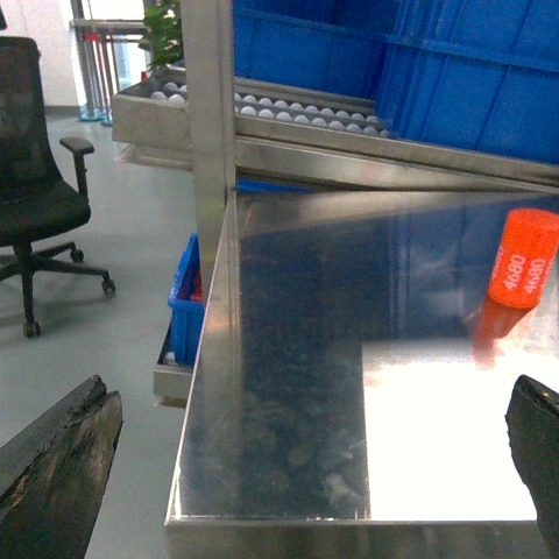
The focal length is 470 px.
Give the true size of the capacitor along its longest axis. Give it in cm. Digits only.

9.4

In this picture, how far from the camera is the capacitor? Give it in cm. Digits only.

41.7

